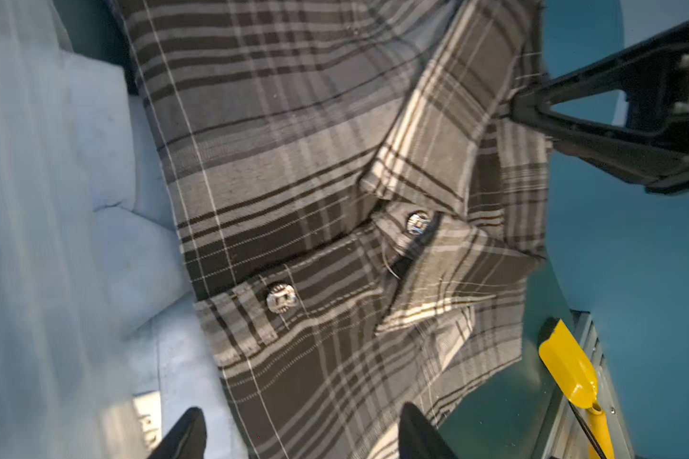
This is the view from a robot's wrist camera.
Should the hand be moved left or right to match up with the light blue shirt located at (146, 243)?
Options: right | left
left
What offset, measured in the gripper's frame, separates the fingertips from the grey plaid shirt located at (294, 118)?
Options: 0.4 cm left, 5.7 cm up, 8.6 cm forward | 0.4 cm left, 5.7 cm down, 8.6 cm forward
0.4 cm left, 5.7 cm up, 8.6 cm forward
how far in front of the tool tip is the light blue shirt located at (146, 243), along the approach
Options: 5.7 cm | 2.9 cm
5.7 cm
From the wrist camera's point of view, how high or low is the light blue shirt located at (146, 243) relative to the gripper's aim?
1.3 cm up
